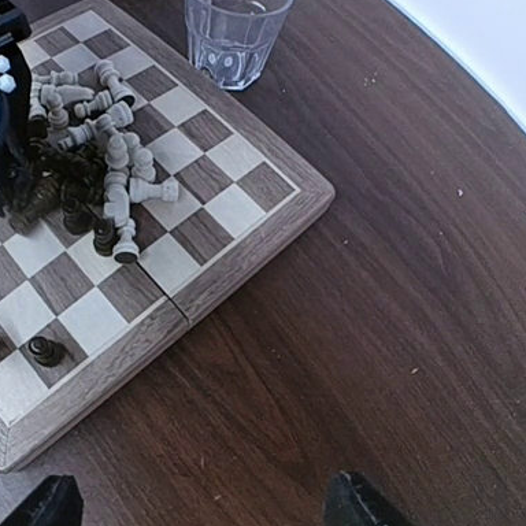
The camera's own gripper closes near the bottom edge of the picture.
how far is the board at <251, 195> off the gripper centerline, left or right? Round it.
3 centimeters to the right
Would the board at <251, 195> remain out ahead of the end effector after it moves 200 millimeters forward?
yep
